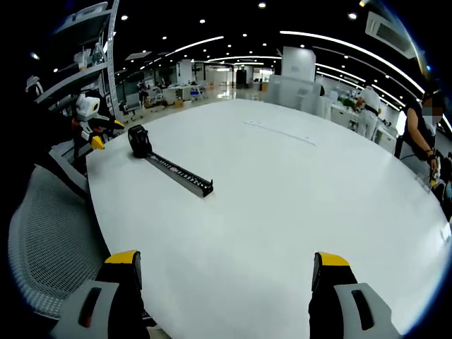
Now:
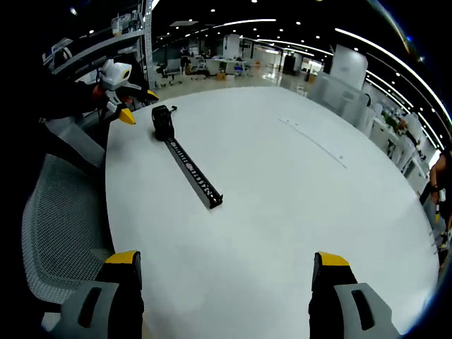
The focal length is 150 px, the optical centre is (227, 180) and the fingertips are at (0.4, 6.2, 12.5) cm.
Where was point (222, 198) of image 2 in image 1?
[212, 185]
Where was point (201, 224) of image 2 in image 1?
[195, 214]
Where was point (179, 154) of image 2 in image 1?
[161, 163]
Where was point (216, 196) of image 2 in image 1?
[206, 184]
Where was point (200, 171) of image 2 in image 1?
[186, 170]
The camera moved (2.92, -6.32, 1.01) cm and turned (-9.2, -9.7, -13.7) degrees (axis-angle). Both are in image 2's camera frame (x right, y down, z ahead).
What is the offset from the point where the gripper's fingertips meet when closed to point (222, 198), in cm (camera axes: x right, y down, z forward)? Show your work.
Match in image 1: (212, 185)
Lens distortion: small
Corrected for the turn = (212, 185) rotated by (9.2, 9.7, 13.7) degrees = (239, 160)
Parallax in y = 160 - 198 = -38 px
Pixels from centre = 160 - 180 = -20 px
Depth = (focal length * move down - pixels from centre * move ahead) / parallax = (150 * (-6.32) - (-20) * 1.01) / (-38) = (-948 - (-20.2)) / (-38) = -927.8 / (-38) = 24.4 cm
Right of the camera ≈ -0.9 cm
Down from the camera ≈ 3.1 cm
Offset = (right, down, depth) - fingertips = (-0.9, 3.1, 24.4) - (0.4, 6.2, 12.5) = (-1.3, -3.1, 11.9) cm
Would closing now pinch that exact spot? no
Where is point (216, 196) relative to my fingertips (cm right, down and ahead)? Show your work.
Match in image 1: (206, 184)
Lens distortion: small
Corrected for the turn = (206, 184) rotated by (9.2, 9.7, 13.7) degrees = (234, 158)
Parallax in y = 158 - 196 = -38 px
Pixels from centre = 158 - 180 = -22 px
Depth = (focal length * move down - pixels from centre * move ahead) / parallax = (150 * (-6.32) - (-22) * 1.01) / (-38) = (-948 - (-22.22)) / (-38) = -925.78 / (-38) = 24.4 cm
Right of the camera = (x - centre x) * depth / focal length = (216 - 227) * 24.4 / 150 = -1.8 cm
Down from the camera = (y - centre y) * depth / focal length = (196 - 180) * 24.4 / 150 = 2.6 cm
Offset = (right, down, depth) - fingertips = (-1.8, 2.6, 24.4) - (0.4, 6.2, 12.5) = (-2.2, -3.6, 11.9) cm
Would closing now pinch that exact spot? no
